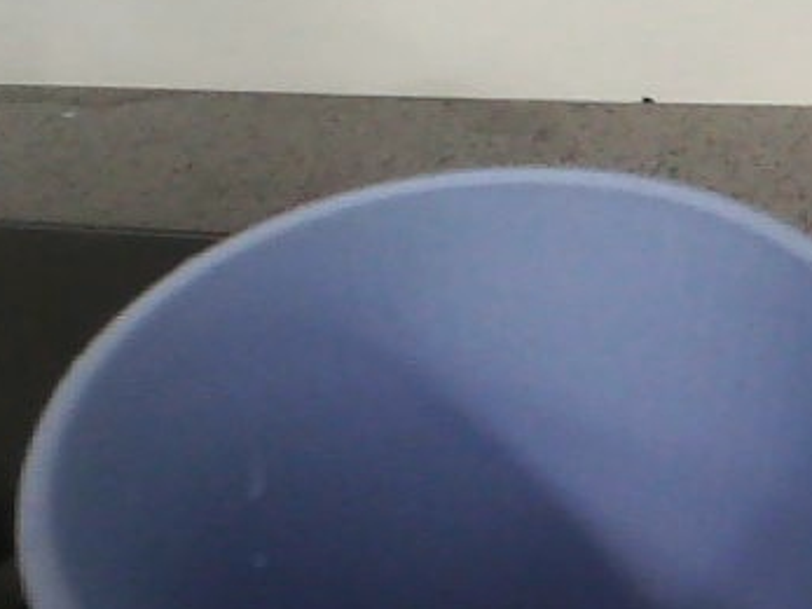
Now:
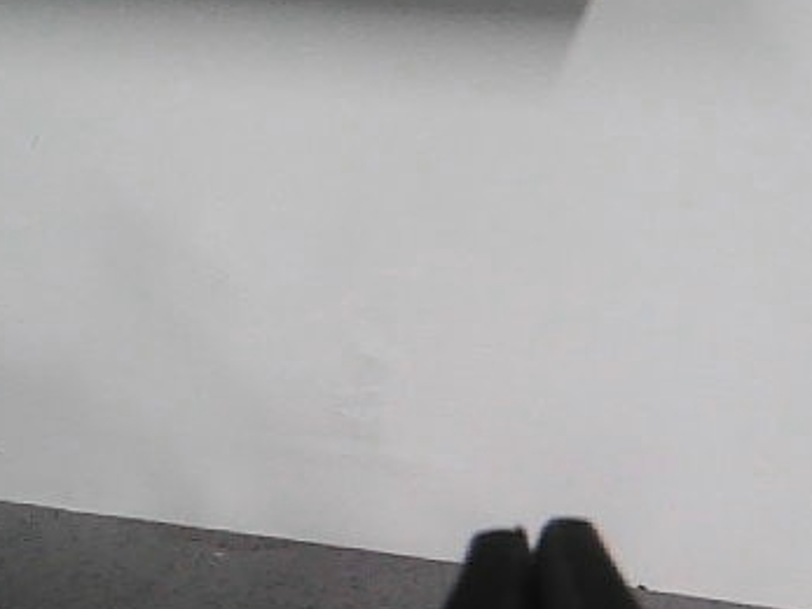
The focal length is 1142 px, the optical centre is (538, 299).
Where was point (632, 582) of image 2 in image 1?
[630, 94]
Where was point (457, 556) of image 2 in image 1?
[393, 87]
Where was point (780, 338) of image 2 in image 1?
out of view
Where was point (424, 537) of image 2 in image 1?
[345, 66]
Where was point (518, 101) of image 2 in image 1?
out of view
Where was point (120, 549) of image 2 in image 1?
out of view
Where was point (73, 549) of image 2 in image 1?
out of view
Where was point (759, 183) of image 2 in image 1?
out of view
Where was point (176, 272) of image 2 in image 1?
out of view
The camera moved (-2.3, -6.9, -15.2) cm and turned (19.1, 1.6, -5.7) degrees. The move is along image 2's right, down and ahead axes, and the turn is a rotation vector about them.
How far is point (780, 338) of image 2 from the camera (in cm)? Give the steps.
In image 1: out of view, so can't triangulate
Depth by eye ≈ 51.7 cm
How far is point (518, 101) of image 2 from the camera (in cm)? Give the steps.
In image 1: out of view, so can't triangulate
Depth by eye ≈ 50.6 cm
